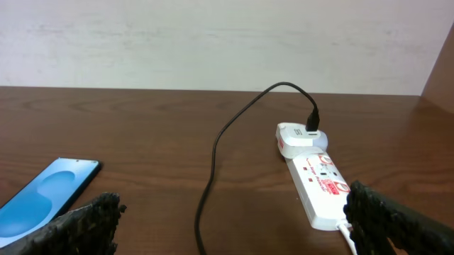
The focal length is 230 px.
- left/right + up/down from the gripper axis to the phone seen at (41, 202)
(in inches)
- left 9.2 inches, then down 5.3 inches
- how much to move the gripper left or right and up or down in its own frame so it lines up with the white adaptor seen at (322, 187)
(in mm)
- right 125 millimetres, then down 123 millimetres
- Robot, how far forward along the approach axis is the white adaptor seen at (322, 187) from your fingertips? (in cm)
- 16.5 centimetres
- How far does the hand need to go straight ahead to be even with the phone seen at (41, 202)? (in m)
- 0.149 metres
